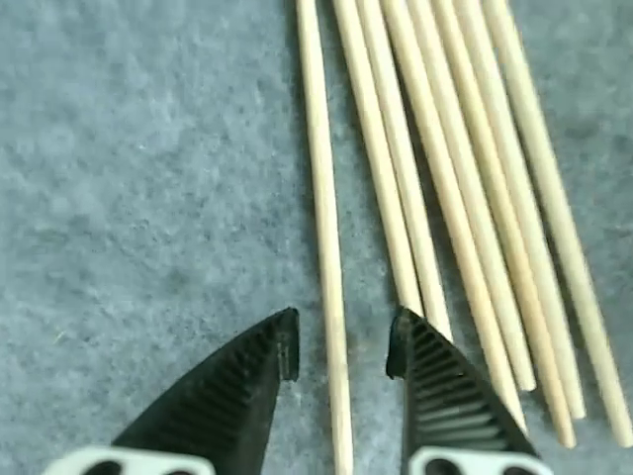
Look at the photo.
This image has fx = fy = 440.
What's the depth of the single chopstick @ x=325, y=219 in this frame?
12.3 cm
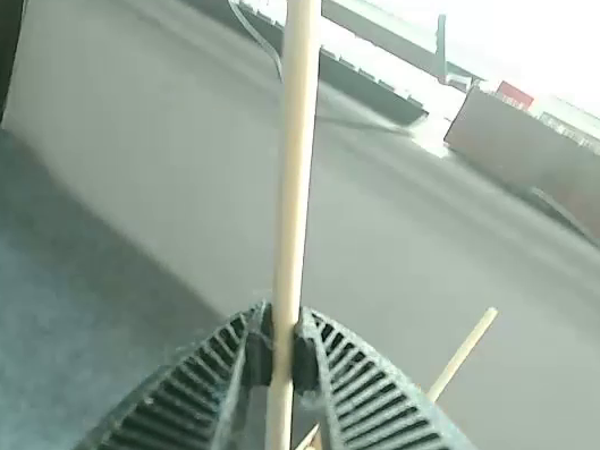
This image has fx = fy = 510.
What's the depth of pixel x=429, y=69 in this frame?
74.1 cm
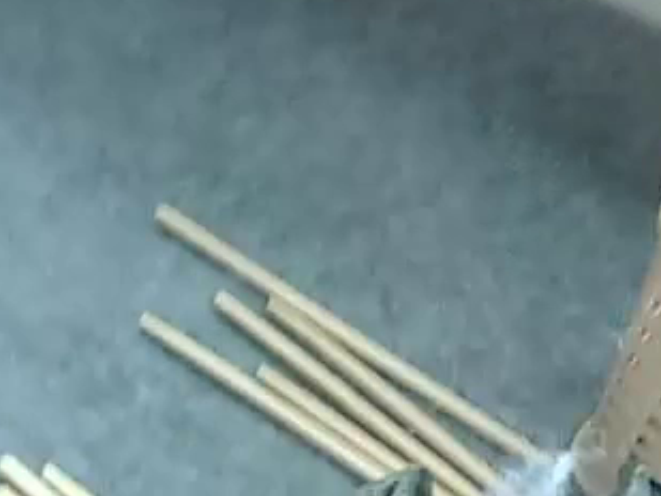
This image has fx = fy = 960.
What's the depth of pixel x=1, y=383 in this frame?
37.4 cm
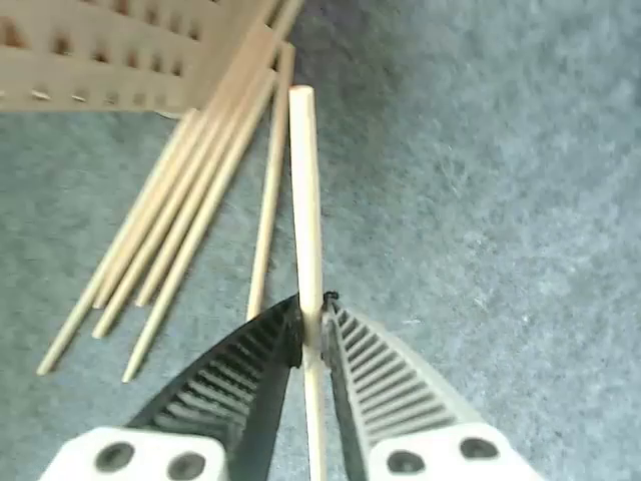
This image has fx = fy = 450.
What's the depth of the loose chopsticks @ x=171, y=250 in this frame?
23.1 cm
